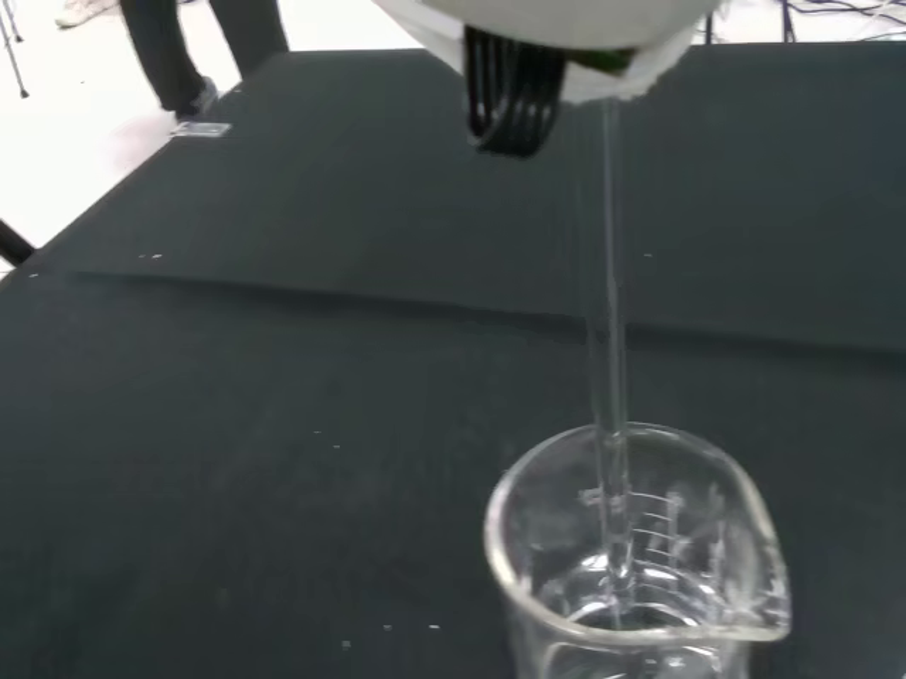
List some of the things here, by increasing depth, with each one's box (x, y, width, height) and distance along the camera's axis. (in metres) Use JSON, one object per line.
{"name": "clear glass beaker", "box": [484, 423, 306, 256], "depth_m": 0.254}
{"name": "clear plastic piece", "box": [171, 122, 61, 17], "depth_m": 0.685}

